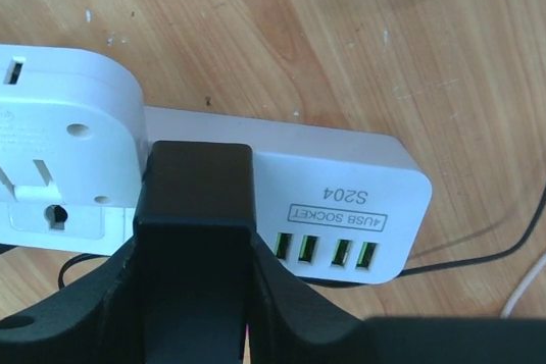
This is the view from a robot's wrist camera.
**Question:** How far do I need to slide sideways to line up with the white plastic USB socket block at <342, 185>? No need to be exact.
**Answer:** Looks like 2 in to the right.

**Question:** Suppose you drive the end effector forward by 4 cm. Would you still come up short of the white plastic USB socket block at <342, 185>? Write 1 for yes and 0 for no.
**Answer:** 0

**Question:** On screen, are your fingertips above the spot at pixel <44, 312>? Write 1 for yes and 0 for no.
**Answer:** 1.

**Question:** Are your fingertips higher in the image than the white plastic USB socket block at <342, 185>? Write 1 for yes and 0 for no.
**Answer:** 0.

